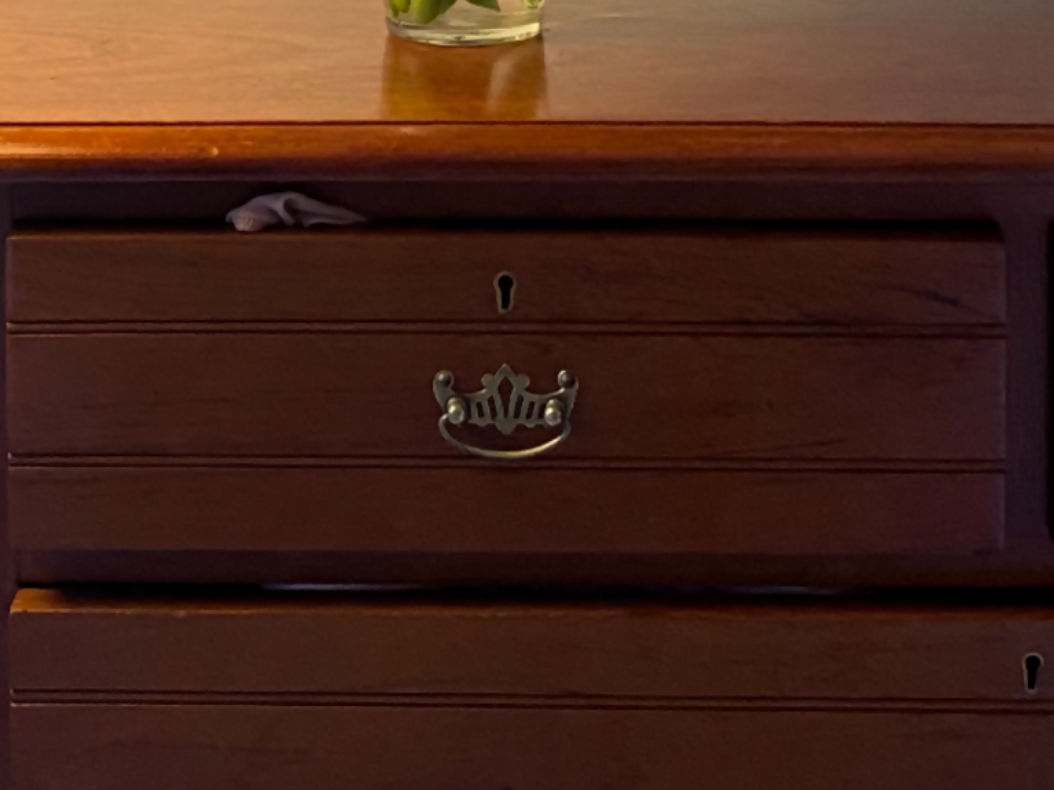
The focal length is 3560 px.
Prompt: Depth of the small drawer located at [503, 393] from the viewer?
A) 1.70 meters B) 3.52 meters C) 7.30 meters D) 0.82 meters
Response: A) 1.70 meters

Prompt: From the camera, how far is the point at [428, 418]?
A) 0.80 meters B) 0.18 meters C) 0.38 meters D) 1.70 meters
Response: D) 1.70 meters

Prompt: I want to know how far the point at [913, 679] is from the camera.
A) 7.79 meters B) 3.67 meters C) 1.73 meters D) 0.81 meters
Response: C) 1.73 meters

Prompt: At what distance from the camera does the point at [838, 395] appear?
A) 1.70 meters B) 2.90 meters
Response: A) 1.70 meters

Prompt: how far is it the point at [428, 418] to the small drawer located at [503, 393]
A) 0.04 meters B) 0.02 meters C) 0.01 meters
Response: A) 0.04 meters

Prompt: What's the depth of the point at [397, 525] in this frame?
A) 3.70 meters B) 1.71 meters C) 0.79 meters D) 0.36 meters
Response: B) 1.71 meters

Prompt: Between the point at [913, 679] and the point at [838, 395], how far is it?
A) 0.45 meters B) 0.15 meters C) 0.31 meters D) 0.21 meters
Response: B) 0.15 meters

